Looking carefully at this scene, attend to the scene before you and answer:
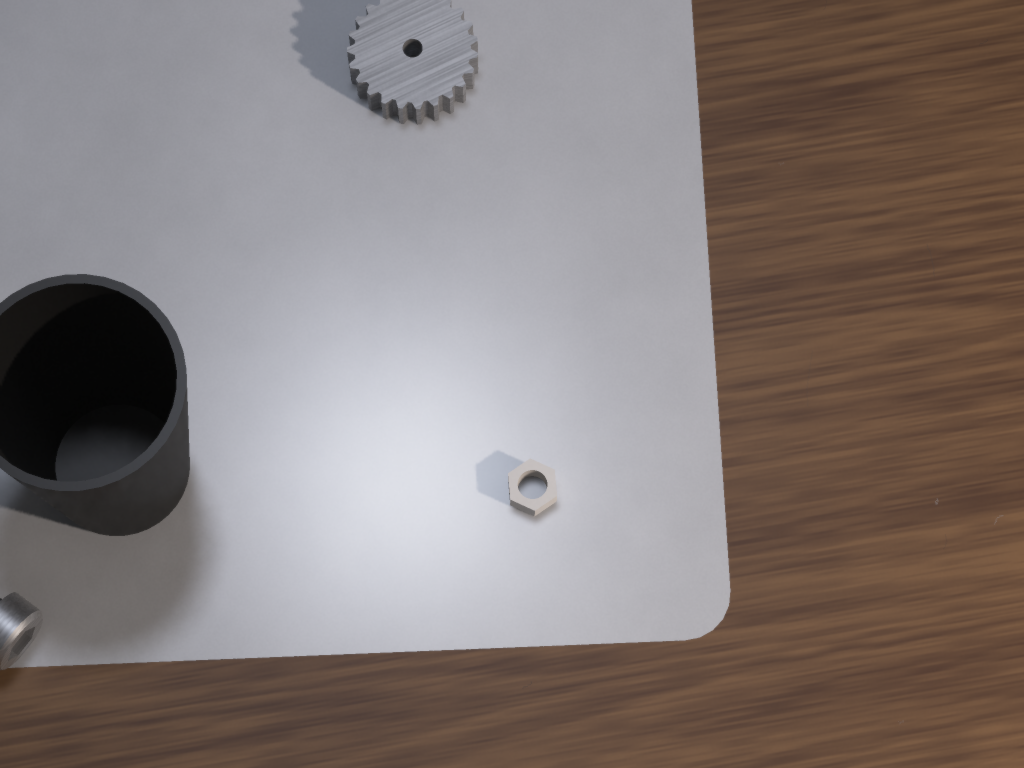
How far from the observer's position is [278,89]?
3.203 ft

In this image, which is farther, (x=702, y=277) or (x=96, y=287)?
(x=702, y=277)

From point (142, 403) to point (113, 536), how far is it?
4.7 cm

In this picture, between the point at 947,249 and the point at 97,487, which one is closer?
the point at 97,487

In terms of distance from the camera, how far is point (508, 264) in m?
0.96

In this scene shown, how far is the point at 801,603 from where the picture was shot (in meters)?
0.93

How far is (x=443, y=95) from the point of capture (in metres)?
0.96

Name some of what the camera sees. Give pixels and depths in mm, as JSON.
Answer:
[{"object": "nut", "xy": [540, 473], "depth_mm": 930}, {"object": "cup", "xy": [94, 402], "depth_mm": 933}]

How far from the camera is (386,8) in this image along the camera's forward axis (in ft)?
3.18

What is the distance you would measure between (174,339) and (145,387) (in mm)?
81

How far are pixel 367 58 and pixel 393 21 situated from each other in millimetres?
17

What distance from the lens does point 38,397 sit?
900 mm

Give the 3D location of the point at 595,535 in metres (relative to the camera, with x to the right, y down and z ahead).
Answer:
(0.029, 0.052, 0.931)

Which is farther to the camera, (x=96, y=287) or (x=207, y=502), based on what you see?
(x=207, y=502)

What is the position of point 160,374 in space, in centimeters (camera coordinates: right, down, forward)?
(-11.5, -0.3, 88.9)

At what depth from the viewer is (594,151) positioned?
3.184ft

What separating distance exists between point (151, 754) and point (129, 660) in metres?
0.03

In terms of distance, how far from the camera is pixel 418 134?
0.97 metres
